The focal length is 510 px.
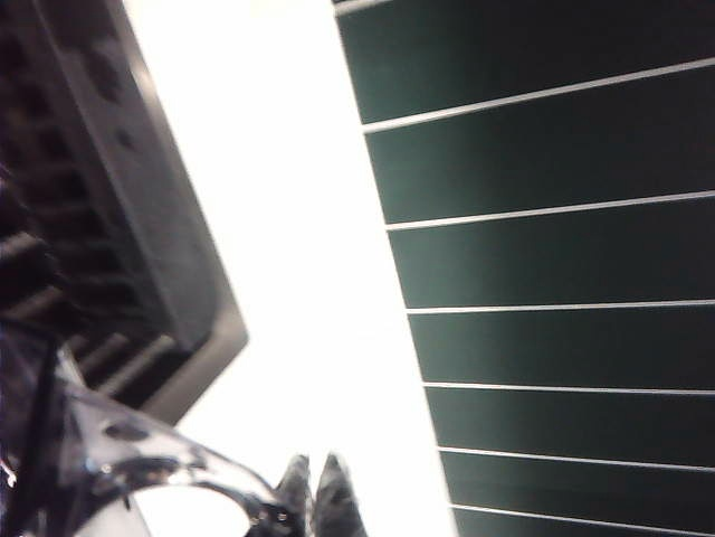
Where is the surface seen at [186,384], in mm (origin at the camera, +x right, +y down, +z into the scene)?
(-92, 60, 263)

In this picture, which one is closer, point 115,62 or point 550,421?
point 115,62

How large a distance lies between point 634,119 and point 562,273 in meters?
0.112

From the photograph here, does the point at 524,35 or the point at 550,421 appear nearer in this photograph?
the point at 524,35

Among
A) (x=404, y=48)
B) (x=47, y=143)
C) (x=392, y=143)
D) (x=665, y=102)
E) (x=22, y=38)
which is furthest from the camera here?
(x=392, y=143)

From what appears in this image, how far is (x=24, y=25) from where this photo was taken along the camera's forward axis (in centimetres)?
20.6

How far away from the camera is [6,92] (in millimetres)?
227

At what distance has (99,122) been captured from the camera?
0.224 metres

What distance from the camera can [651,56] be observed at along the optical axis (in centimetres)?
28.8

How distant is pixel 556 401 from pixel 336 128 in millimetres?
279

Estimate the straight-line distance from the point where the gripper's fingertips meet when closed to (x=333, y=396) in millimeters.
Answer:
338

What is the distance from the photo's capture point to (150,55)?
26.2 cm

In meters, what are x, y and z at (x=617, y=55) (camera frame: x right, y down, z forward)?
(0.145, -0.121, 0.293)

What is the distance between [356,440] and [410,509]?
0.118m

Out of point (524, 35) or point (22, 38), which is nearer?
point (22, 38)

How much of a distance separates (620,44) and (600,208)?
0.100 meters

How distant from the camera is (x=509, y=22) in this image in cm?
30.2

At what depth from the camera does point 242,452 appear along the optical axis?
313mm

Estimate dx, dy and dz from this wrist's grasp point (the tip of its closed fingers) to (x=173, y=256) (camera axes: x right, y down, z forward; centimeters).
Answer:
(-8.8, -4.2, 16.3)

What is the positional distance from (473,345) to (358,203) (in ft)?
0.498

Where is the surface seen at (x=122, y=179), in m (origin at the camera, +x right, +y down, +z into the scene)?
(-0.110, -0.040, 0.233)

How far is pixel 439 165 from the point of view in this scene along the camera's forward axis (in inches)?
14.01

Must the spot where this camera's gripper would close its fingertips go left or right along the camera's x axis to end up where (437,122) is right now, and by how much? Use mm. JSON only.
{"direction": "right", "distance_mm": 58}

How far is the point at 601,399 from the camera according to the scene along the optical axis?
0.403 metres

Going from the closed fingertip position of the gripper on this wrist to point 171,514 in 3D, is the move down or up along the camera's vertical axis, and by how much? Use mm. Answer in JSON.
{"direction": "down", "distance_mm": 49}

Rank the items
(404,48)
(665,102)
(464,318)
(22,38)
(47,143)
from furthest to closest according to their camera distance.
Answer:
(464,318) → (404,48) → (665,102) → (47,143) → (22,38)

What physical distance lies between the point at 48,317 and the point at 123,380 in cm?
6.7
